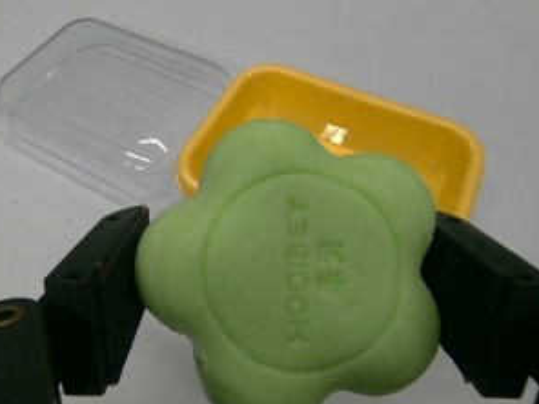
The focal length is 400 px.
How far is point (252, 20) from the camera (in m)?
0.288
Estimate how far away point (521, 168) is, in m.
0.219
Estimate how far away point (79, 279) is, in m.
0.066
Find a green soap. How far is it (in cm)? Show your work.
Pixel: (279, 259)
Edges: (217, 144), (386, 393)
Size in pixels = √((386 - 217)² + (393 - 144)²) = 301 px
True size ≈ 5.8 cm
Depth = focal length · true size / size in pixels = 400 · 5.8 / 301 = 7.7 cm
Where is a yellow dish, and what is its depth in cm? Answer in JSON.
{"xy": [357, 122], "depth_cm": 20.8}
